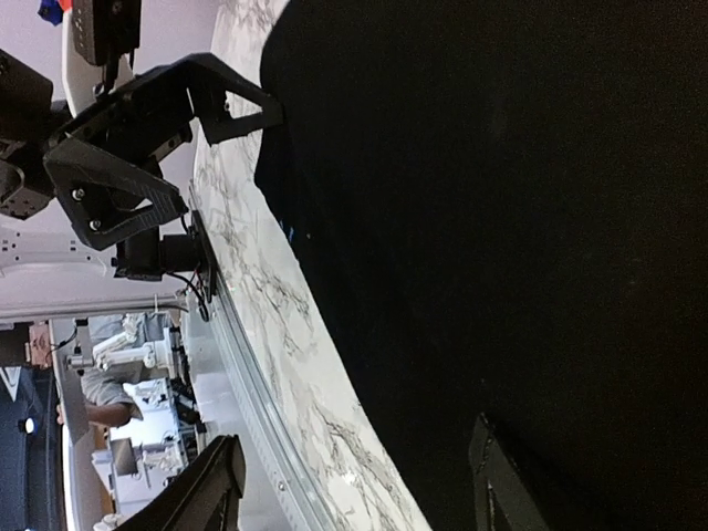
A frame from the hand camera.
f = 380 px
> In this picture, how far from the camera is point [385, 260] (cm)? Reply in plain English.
Relative to the camera, point [385, 260] sits at a depth of 14.9cm.
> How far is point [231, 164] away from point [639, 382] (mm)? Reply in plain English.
The segment joining point [231, 164] and point [639, 382] has a length of 419mm.
